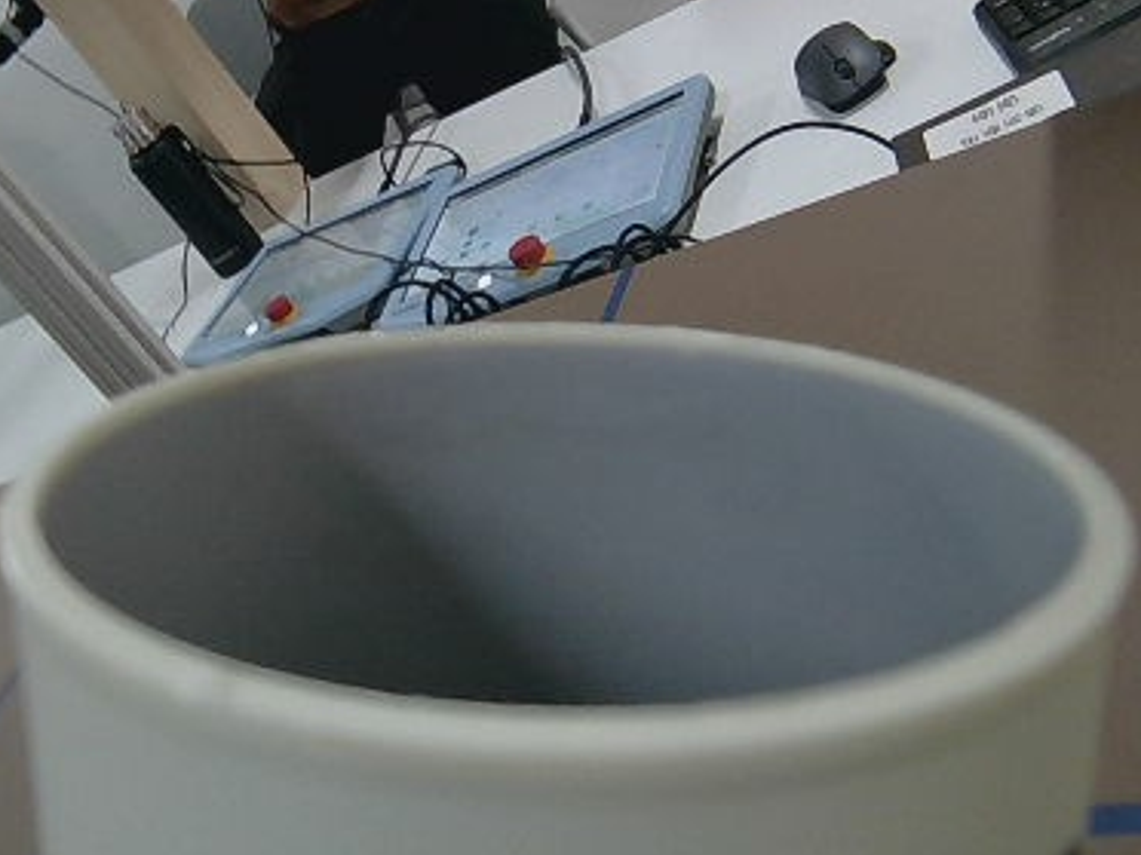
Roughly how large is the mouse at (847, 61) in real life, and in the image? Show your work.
Actual span ~ 6.3 cm
Endpoints: (810, 98), (871, 38)
Apparent span = sqrt((871 - 810)**2 + (98 - 38)**2) = 86 px
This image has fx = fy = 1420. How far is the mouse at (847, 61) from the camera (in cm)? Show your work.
Depth = focal length * actual span / apparent span = 1420 * 6.3 / 86 = 104.0 cm
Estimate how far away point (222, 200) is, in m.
1.71
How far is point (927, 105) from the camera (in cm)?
101.5
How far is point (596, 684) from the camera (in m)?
0.15
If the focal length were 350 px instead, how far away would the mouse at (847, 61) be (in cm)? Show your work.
Depth = focal length * actual span / apparent span = 350 * 6.3 / 86 = 25.6 cm
